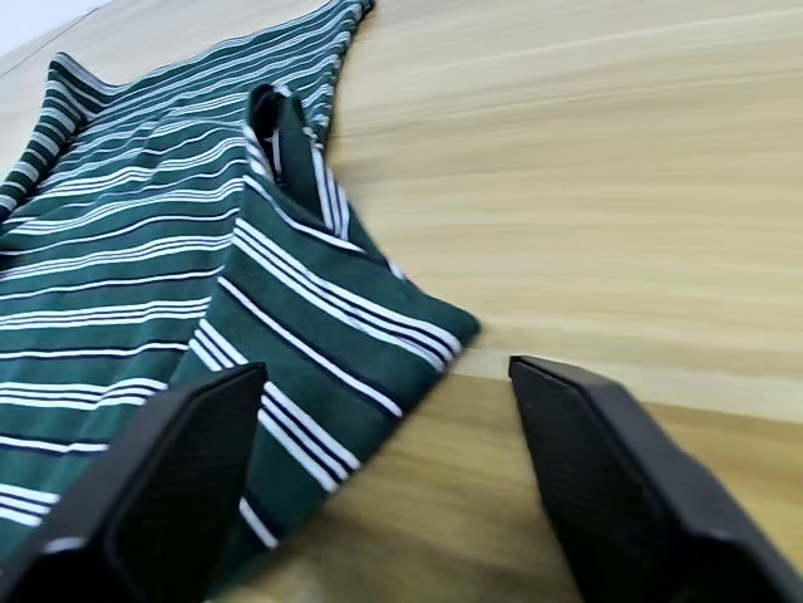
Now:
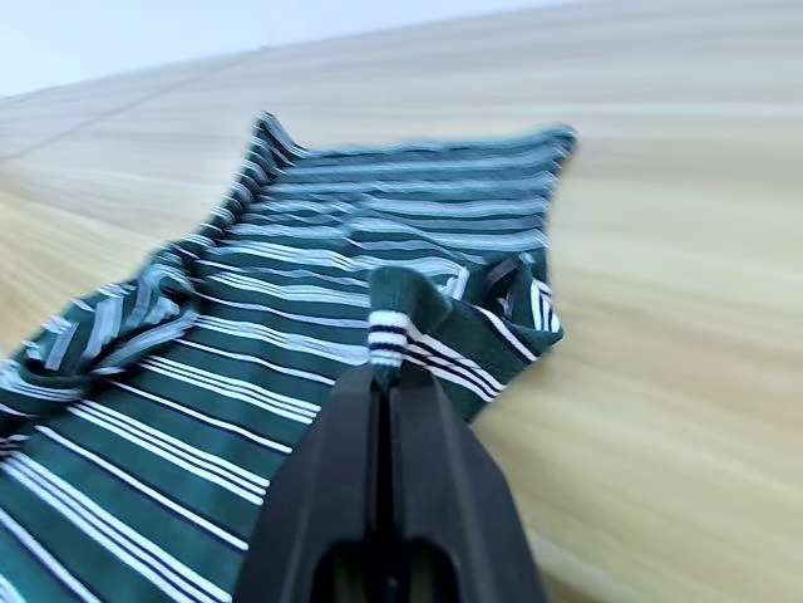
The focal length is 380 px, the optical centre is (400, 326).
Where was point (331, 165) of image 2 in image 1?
[143, 92]
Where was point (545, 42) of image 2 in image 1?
out of view
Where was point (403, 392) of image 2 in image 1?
on the gripper
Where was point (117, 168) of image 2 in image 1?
out of view
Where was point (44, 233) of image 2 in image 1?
out of view
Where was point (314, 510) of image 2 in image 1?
on the gripper
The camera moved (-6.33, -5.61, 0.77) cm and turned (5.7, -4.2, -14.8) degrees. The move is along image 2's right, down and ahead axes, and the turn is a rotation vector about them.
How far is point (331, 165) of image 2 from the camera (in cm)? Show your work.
Same point in image 1: (143, 92)
Lens distortion: small
With the camera's turn undone = (143, 92) rotated by (-5.7, 4.2, 14.8) degrees = (251, 101)
Shift in x = 251 - 331 = -80 px
Pixels from centre = 251 - 400 = -149 px
Depth = (focal length × move right - pixels from centre × move ahead) / shift = (380 × (-6.33) - (-149) × 0.77) / (-80) = (-2405.4 - (-114.73)) / (-80) = -2290.67 / (-80) = 28.6 cm
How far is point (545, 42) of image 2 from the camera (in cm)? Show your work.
Same point in image 1: out of view, so can't triangulate
Estimated depth ≈ 38.2 cm
